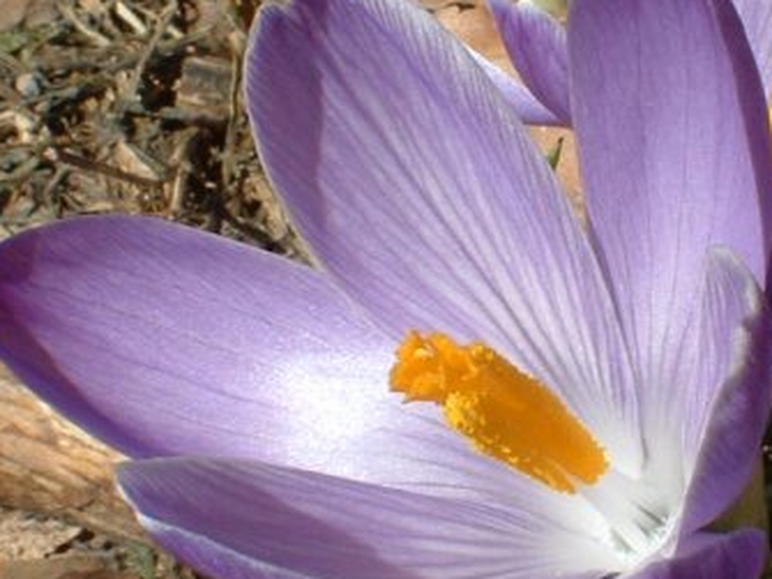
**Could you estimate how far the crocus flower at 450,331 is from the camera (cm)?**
Around 18.6 centimeters.

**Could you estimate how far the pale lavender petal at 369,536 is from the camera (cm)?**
Around 16.8 centimeters.

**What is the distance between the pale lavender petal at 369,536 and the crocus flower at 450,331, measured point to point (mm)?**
Around 24 millimeters.

